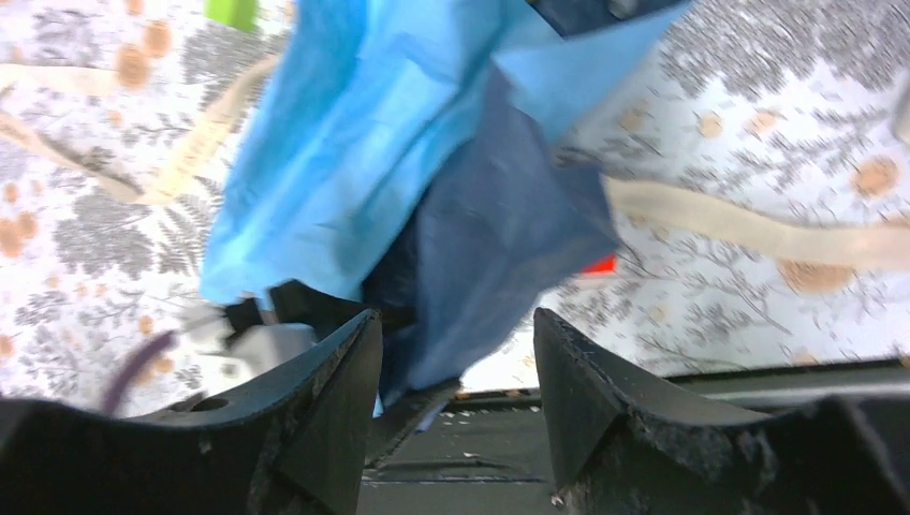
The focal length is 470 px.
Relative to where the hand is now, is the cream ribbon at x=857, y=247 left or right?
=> Right
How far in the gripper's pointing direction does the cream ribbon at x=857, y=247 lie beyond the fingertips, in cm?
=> 10.0 cm
